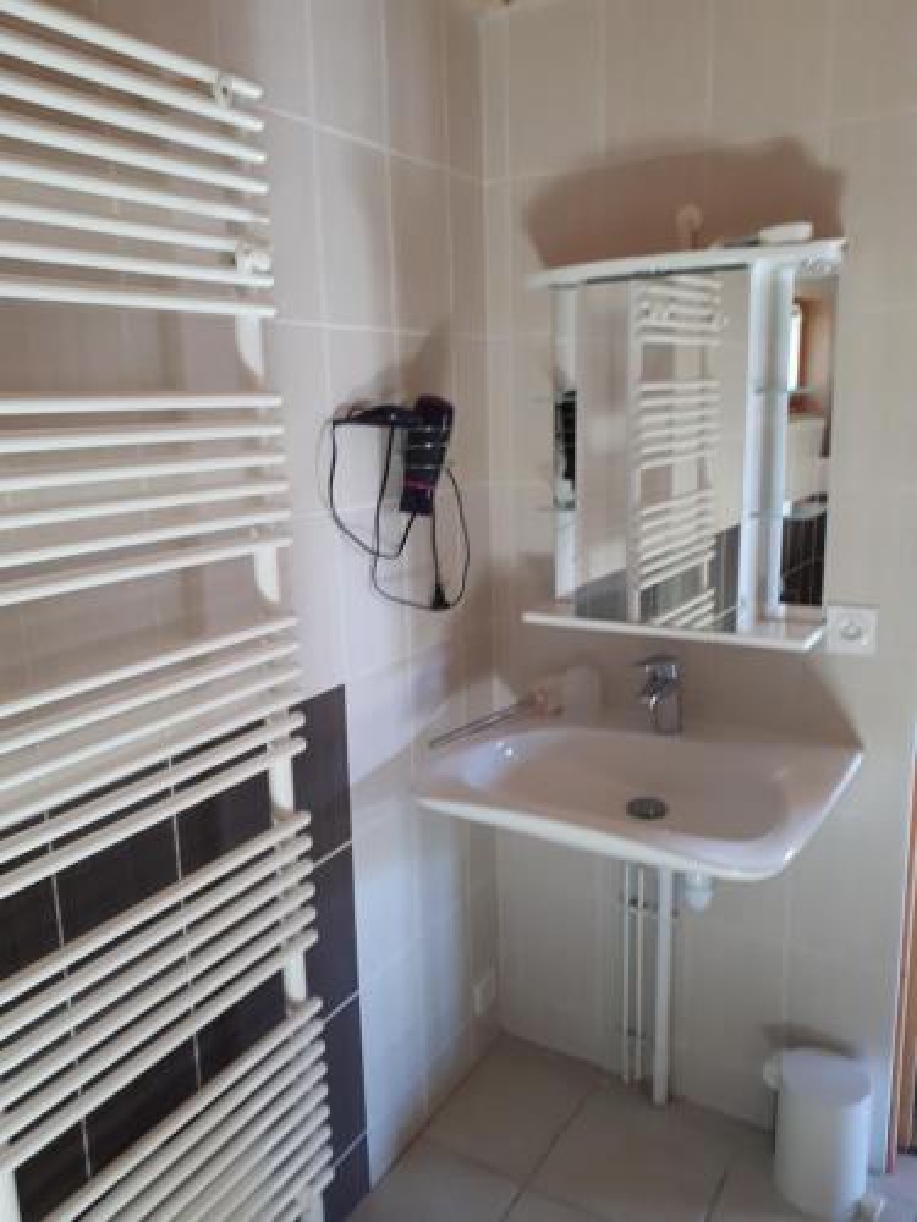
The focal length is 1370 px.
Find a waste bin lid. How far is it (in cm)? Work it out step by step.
Pixel: (825, 1076)
Edges: (781, 1066), (871, 1088)
Span in pixels = √((871 − 781)² + (1088 − 1066)²) = 93 px
True span ≈ 16.0 cm
Distance = focal length × true span / span in pixels = 1370 × 16.0 / 93 = 235.7 cm
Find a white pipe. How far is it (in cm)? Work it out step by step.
Pixel: (663, 986)
Edges: (661, 1105), (666, 871)
Span in pixels = √((666 − 661)² + (1105 − 871)²) = 234 px
True span ≈ 43.3 cm
Distance = focal length × true span / span in pixels = 1370 × 43.3 / 234 = 253.5 cm
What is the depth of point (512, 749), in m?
2.40
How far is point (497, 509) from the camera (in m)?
2.59
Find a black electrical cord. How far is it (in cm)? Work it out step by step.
Pixel: (404, 534)
Edges: (331, 421), (453, 604)
Span in pixels = √((453 − 331)² + (604 − 421)²) = 220 px
True span ≈ 39.4 cm
Distance = focal length × true span / span in pixels = 1370 × 39.4 / 220 = 245.4 cm
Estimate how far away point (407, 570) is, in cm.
237.0
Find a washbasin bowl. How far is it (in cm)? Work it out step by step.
Pixel: (627, 766)
Edges: (421, 775), (832, 805)
Span in pixels = √((832 − 421)² + (805 − 775)²) = 412 px
True span ≈ 68.7 cm
Distance = focal length × true span / span in pixels = 1370 × 68.7 / 412 = 228.4 cm
